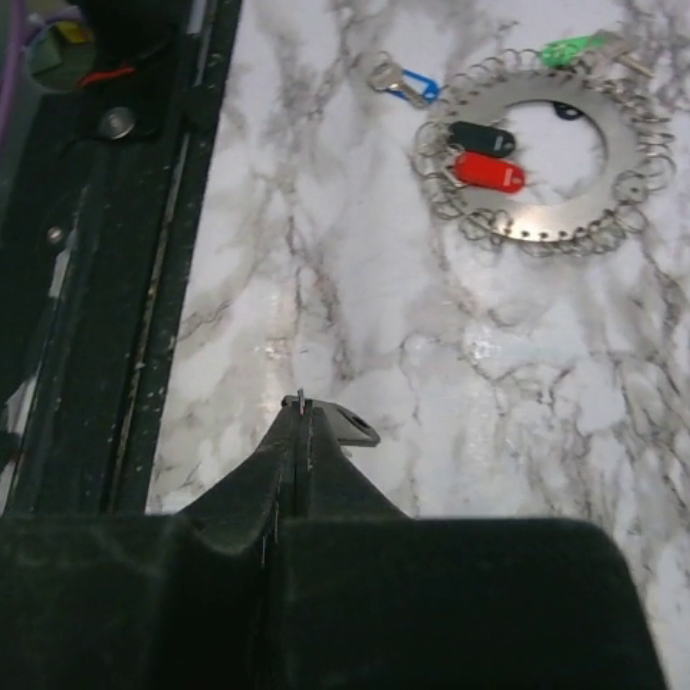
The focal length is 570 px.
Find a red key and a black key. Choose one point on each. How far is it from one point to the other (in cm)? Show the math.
Red key: at (475, 168), depth ≈ 37.4 cm
Black key: at (485, 140), depth ≈ 38.0 cm
Gap across the image ≈ 2.3 cm
Depth gap = 38.0 − 37.4 = 0.6 cm
Distance = √(gap across the image² + depth gap²) = √(2.3² + 0.6²) = 2.4 cm
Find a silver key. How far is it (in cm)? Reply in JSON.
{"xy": [385, 78], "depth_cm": 41.9}
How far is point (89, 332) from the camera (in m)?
0.382
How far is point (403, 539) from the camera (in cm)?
3.3
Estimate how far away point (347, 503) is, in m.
0.086
